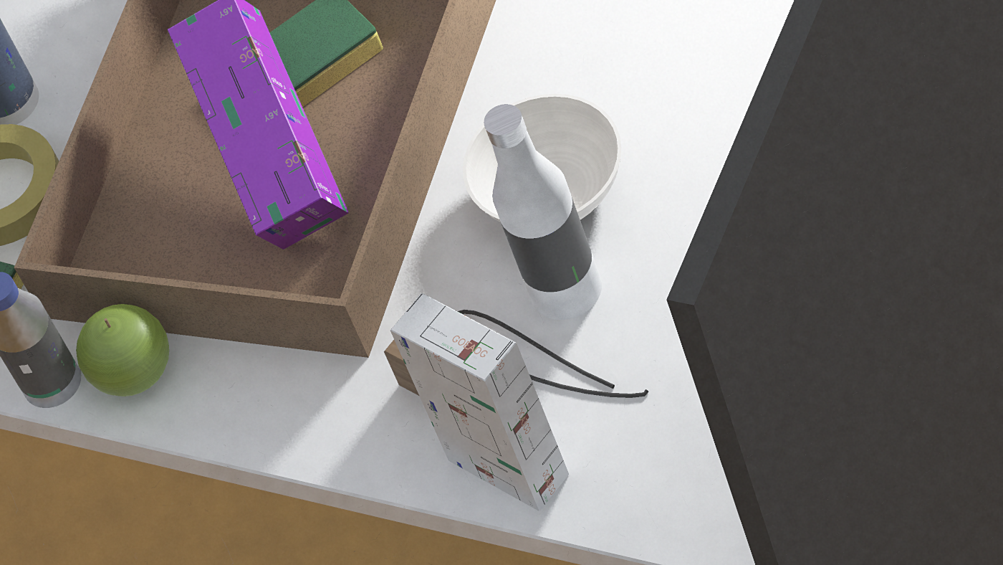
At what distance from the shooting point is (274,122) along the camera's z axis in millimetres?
2998

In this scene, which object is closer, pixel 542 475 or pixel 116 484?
pixel 542 475

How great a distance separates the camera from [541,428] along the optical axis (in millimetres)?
2780

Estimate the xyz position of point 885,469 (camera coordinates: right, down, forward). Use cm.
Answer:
(30.8, 15.0, 288.6)

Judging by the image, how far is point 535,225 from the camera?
111.39 inches

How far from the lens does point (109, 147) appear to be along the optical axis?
123.17 inches

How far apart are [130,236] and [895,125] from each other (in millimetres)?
713

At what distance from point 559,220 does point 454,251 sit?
7.25 inches

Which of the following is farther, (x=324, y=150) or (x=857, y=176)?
(x=324, y=150)

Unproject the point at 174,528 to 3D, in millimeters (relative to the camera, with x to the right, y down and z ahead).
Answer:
(-340, 255, 3738)

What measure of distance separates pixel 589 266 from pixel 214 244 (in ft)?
1.15

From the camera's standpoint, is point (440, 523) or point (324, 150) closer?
point (440, 523)

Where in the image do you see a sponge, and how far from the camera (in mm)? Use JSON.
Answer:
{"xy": [324, 46], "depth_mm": 3118}

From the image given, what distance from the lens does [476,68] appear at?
310.9 cm

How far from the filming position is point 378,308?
9.731 ft

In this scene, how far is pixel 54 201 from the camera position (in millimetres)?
3042

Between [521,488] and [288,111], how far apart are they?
40.9 centimetres

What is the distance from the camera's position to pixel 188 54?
3038 millimetres
